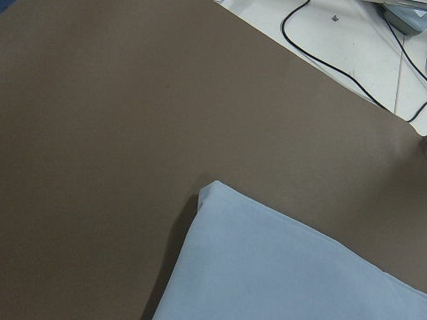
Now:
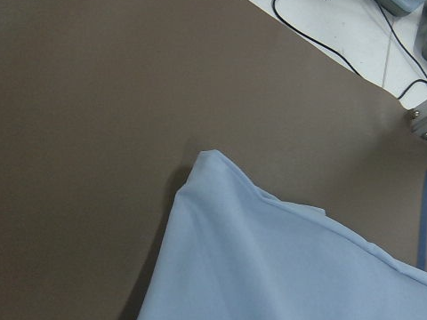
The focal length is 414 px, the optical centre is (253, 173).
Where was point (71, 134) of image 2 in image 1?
[78, 177]
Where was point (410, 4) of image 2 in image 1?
[421, 24]
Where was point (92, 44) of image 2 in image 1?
[100, 81]
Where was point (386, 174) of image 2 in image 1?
[402, 205]
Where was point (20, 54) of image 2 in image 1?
[27, 96]
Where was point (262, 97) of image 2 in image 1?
[273, 129]
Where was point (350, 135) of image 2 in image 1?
[364, 165]
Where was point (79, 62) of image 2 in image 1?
[87, 101]
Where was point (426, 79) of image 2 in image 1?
out of view
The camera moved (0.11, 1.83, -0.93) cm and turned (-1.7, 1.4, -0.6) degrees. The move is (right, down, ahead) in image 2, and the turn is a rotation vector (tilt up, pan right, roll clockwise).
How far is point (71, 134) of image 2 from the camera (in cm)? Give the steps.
Match in image 1: (78, 177)
Lens distortion: small
Corrected for the turn = (78, 177) rotated by (1.7, -1.4, 0.6) degrees = (66, 163)
Parallax in y = 163 - 134 = 29 px
Pixels from centre = 163 - 173 = -10 px
Depth = (focal length * move down - pixels from centre * move ahead) / parallax = (414 * 1.83 - (-10) * (-0.93)) / 29 = (757.62 - 9.3) / 29 = 748.32 / 29 = 25.8 cm
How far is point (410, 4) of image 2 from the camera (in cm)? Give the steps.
Match in image 1: (421, 24)
Lens distortion: small
Corrected for the turn = (421, 24) rotated by (1.7, -1.4, 0.6) degrees = (413, 13)
Parallax in y = 13 - 4 = 9 px, too small to triangulate
Depth by eye ≈ 71.6 cm
